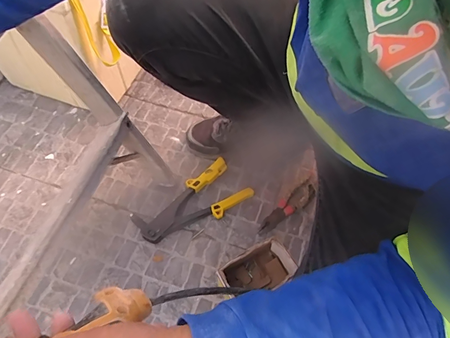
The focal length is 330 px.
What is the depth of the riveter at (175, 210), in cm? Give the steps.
Opposite edges: (135, 225), (227, 166)
Real size across the view: about 24.2 cm
Size in the image = sqrt((227 - 135)^2 + (225 - 166)^2) = 109 px
Depth = focal length * real size / size in the image = 330 * 24.2 / 109 = 73.3 cm
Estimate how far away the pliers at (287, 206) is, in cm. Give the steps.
Opposite edges: (258, 231), (314, 186)
Real size across the view: about 16.3 cm
Size in the image = sqrt((314 - 258)^2 + (231 - 186)^2) = 72 px
Depth = focal length * real size / size in the image = 330 * 16.3 / 72 = 74.7 cm
